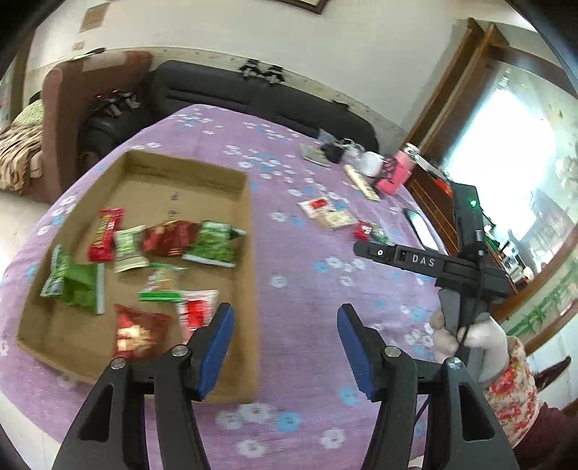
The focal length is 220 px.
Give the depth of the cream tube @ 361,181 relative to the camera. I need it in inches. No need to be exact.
The camera is 23 inches from the cream tube @ 361,181.
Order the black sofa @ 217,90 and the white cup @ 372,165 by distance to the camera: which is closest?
The white cup, I think.
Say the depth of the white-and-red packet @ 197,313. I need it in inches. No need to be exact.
The white-and-red packet @ 197,313 sits about 7 inches away.
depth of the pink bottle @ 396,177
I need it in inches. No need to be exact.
24 inches from the camera.
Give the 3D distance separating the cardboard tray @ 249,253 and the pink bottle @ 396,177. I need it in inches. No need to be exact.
About 23 inches.
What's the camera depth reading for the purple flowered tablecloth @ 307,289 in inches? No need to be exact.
Maybe 10 inches.
